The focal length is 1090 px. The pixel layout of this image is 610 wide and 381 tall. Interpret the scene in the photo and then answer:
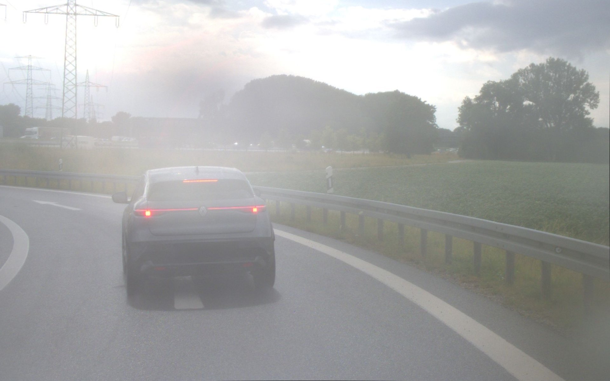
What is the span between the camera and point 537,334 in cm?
928

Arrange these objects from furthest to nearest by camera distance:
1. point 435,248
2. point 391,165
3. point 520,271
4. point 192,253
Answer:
point 391,165 > point 435,248 > point 520,271 > point 192,253

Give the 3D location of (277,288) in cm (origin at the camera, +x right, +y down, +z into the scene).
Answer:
(-28, 111, 1185)

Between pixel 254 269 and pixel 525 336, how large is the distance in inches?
141

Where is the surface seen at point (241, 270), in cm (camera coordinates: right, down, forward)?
(-67, 91, 1188)

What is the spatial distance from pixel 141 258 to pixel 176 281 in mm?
452

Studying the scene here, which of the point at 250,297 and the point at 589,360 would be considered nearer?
the point at 589,360

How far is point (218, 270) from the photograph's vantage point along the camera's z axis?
11844 mm

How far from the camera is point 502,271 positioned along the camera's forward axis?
1447 centimetres

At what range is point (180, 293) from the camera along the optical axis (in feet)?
38.6

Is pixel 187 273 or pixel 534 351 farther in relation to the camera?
pixel 187 273

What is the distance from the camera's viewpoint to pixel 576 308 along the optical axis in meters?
11.1

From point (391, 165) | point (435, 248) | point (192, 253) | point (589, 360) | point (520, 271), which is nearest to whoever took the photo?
point (589, 360)

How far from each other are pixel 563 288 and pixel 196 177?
4464mm

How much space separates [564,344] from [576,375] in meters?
1.39

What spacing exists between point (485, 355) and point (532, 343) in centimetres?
57

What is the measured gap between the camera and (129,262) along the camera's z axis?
11.7 m

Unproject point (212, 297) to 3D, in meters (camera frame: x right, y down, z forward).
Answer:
(-0.99, 1.20, 11.83)

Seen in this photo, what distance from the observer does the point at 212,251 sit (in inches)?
468

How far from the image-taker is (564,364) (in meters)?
7.92

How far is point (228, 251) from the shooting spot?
11.9 meters

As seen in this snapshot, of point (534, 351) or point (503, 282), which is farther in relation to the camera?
point (503, 282)

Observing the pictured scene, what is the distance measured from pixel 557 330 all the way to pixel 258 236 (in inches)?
140
